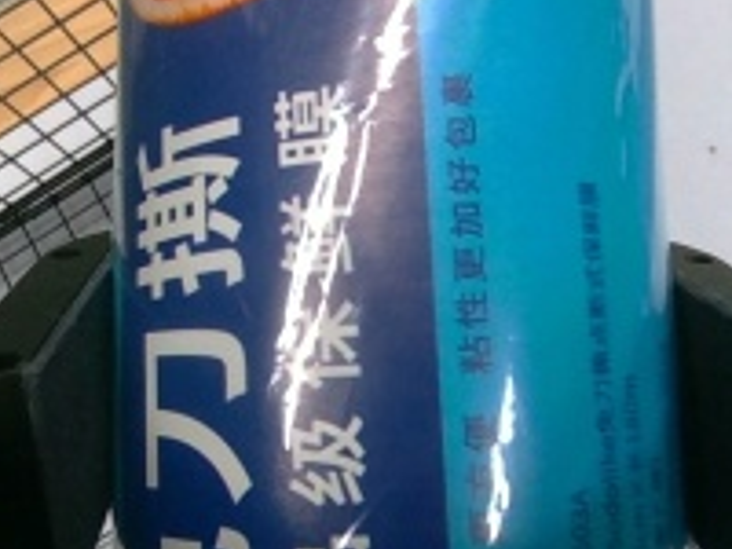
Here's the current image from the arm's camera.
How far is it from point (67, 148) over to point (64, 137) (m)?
0.004m.
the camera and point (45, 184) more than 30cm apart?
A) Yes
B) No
B
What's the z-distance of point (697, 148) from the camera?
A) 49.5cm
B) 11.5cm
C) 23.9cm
C
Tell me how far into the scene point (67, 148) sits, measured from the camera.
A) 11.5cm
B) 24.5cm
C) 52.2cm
B
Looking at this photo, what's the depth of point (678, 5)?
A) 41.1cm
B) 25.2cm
B
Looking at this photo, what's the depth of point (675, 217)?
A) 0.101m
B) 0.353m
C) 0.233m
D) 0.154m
C
